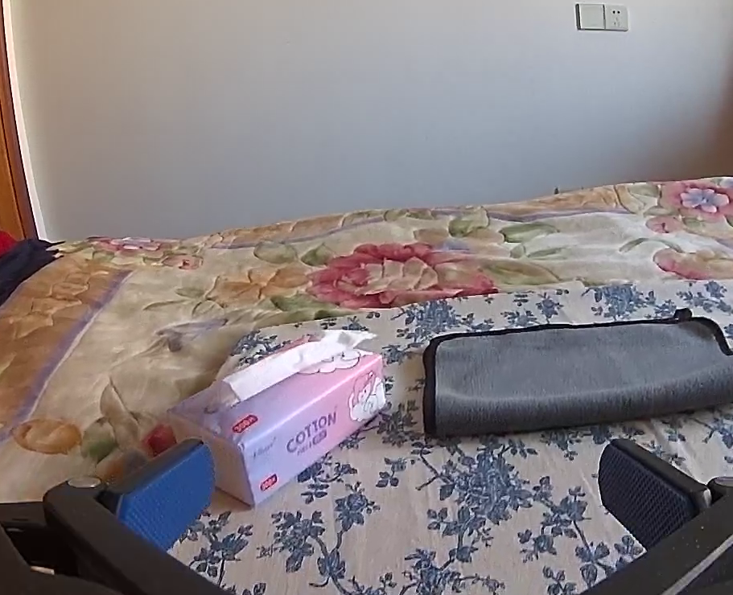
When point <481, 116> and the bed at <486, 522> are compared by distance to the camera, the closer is the bed at <486, 522>.
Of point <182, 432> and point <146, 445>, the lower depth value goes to point <182, 432>.
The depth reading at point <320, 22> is 1639 mm.
